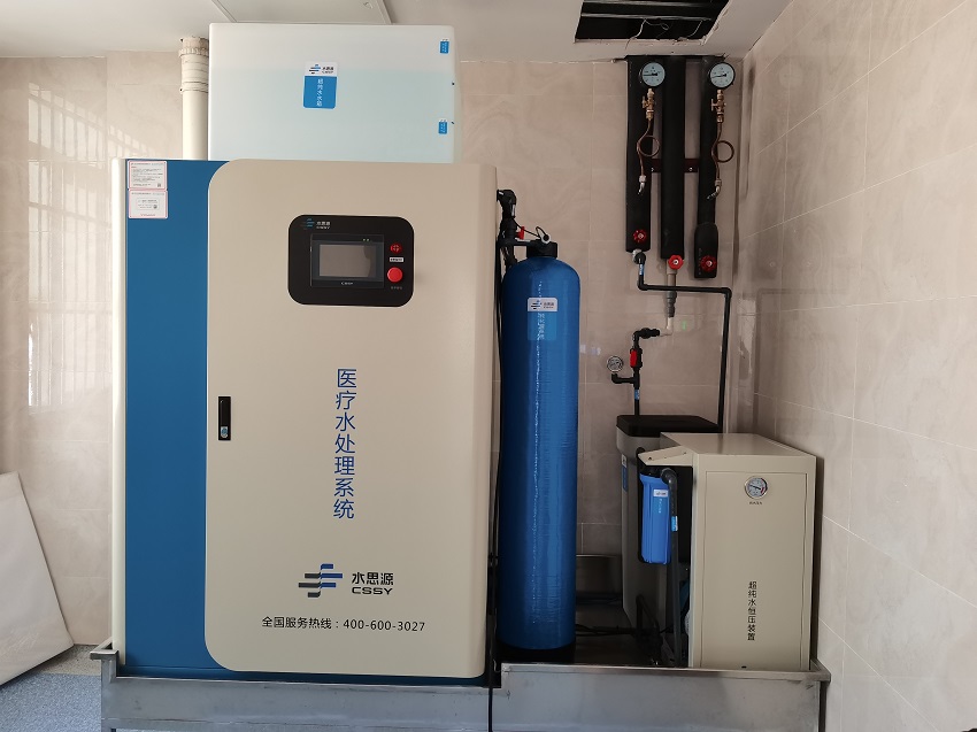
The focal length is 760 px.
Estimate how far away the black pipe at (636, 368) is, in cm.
306.5
